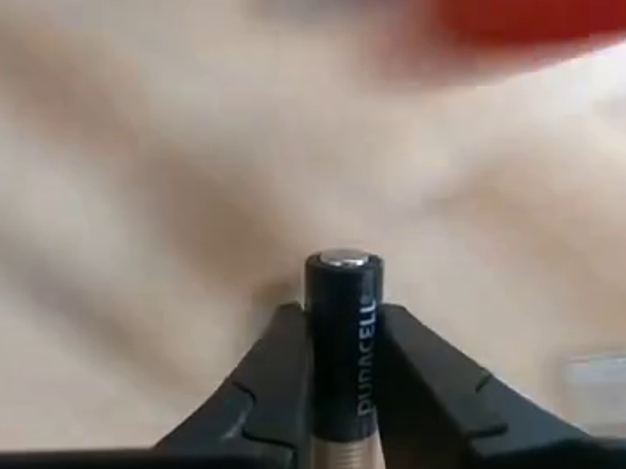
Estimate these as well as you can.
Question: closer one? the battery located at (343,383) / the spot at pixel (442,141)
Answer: The battery located at (343,383)

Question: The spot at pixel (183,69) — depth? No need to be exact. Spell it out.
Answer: Twenty-three centimetres

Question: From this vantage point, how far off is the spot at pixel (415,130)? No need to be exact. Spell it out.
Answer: Twenty-five centimetres

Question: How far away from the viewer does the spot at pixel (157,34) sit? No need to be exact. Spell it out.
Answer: Twenty-three centimetres

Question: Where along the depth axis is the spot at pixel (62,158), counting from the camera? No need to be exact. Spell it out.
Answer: Twenty-two centimetres

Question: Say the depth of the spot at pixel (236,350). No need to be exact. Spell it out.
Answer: Twenty-three centimetres

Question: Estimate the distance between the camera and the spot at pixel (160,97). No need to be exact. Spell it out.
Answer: Twenty-three centimetres

